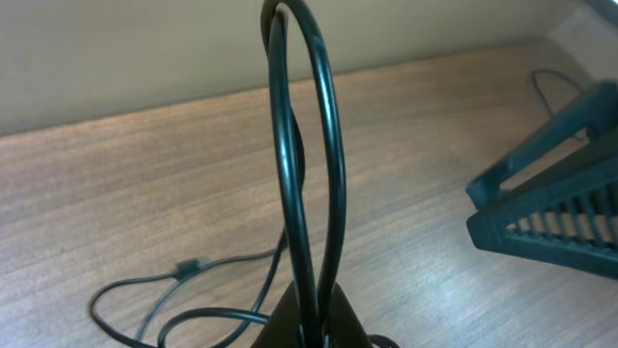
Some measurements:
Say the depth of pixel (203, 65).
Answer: Approximately 41.9 cm
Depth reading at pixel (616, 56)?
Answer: Approximately 71.9 cm
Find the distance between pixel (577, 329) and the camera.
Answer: Approximately 42.2 cm
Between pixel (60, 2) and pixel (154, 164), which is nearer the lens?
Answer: Pixel (60, 2)
